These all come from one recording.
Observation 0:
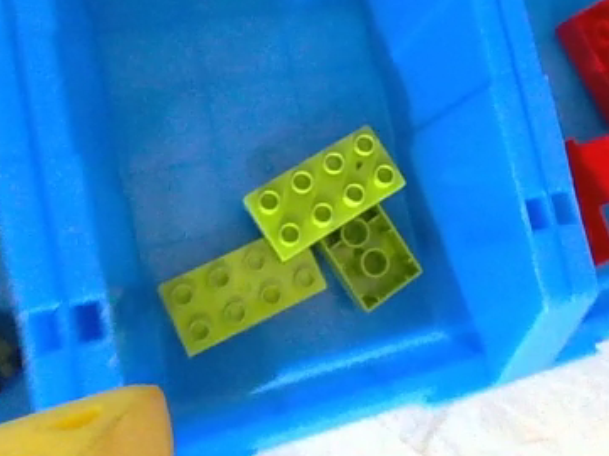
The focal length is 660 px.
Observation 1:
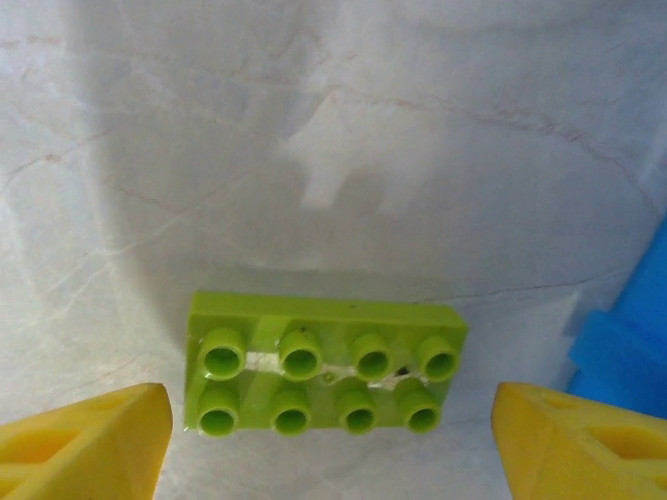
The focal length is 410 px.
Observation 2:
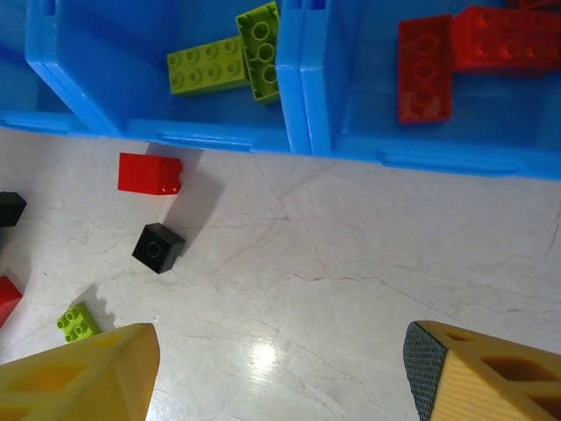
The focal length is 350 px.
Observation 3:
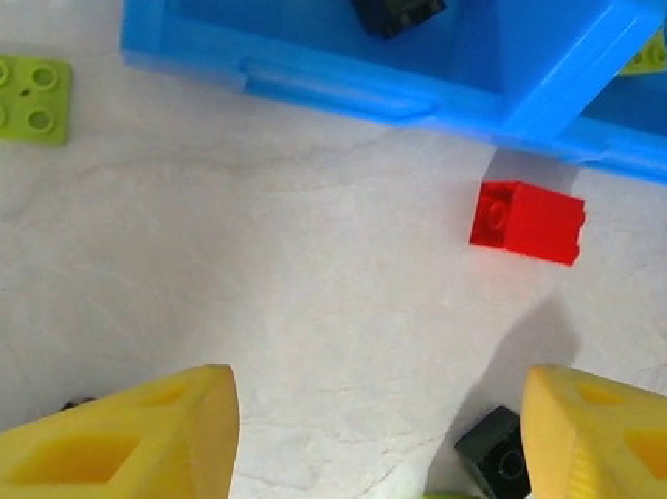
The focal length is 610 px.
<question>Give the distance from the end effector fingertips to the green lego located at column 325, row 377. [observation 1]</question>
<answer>0.7 cm</answer>
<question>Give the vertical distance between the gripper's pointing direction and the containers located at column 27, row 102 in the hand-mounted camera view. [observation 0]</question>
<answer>1.0 cm up</answer>
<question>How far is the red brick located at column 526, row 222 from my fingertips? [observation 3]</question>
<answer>18.9 cm</answer>
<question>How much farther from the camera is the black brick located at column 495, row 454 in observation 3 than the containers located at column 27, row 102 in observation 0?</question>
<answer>8.5 cm</answer>
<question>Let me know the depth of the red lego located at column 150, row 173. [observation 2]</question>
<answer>27.6 cm</answer>
